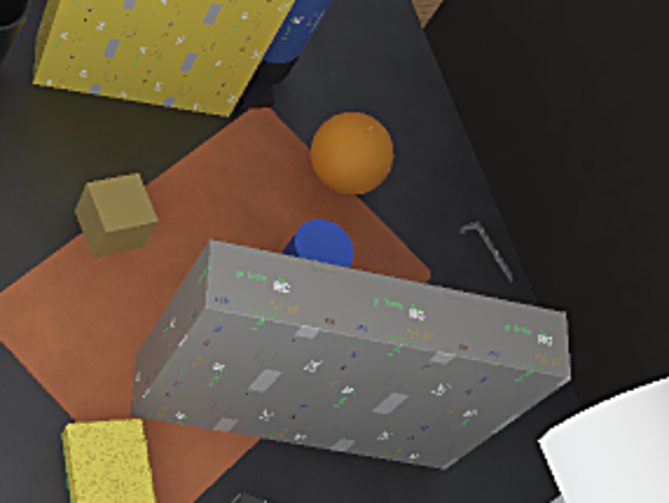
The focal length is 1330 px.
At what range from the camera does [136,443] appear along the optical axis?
1.084 meters

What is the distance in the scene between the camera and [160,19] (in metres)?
1.173

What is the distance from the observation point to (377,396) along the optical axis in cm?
107.8

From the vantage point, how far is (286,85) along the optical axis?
136.1 centimetres

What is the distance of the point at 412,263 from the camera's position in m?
1.314

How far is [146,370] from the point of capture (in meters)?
1.097

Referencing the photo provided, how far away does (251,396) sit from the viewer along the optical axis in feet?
3.554

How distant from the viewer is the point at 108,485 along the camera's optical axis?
1058 millimetres

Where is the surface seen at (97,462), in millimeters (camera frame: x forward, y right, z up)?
(1063, -193, -171)

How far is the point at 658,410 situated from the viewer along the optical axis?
56.2 cm
